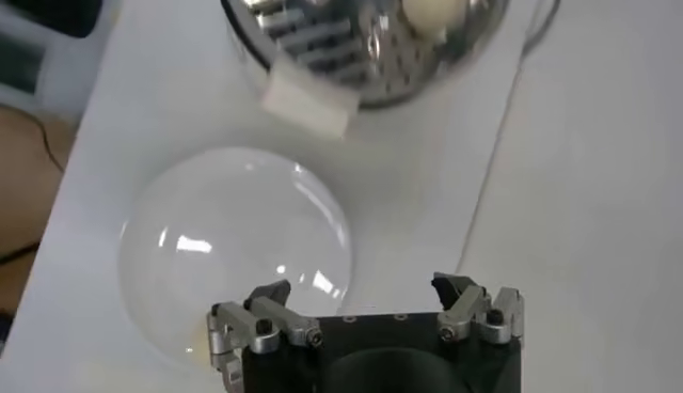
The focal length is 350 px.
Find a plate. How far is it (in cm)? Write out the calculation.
Pixel: (235, 256)
Edge pixels: (123, 286), (339, 206)
Span in pixels = √((339 - 123)² + (286 - 206)²) = 230 px
True span ≈ 31.2 cm
Depth = focal length × true span / span in pixels = 350 × 31.2 / 230 = 47.5 cm
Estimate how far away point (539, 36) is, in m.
0.616
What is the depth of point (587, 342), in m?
0.695
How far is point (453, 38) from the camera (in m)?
0.385
